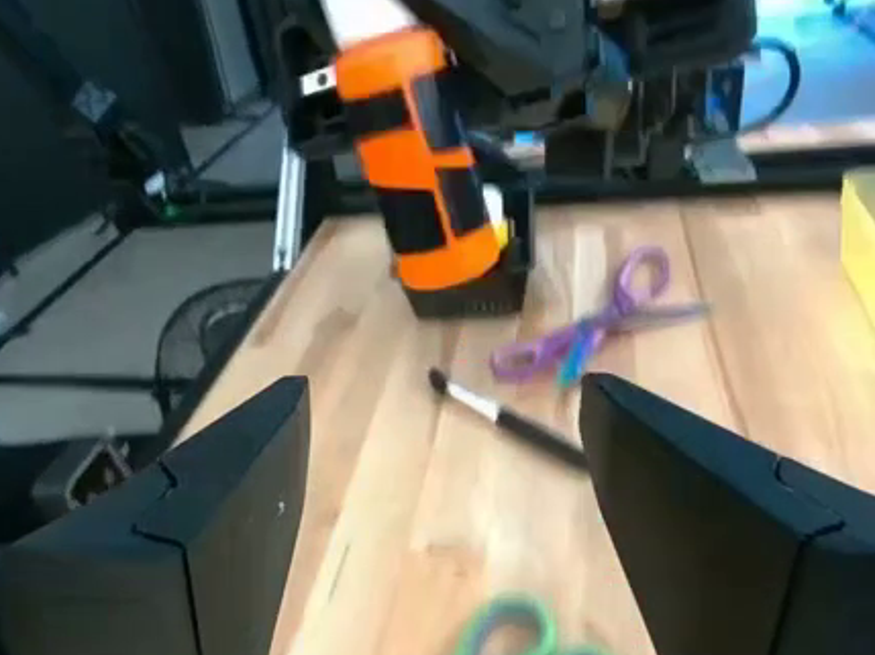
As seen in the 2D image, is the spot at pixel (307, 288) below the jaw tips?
No.
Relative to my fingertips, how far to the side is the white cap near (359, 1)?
Probably 22 millimetres left.
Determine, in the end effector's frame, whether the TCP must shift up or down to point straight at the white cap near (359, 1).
You'd move up.
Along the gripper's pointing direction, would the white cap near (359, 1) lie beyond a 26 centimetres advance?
no
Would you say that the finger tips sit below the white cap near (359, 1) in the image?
Yes.
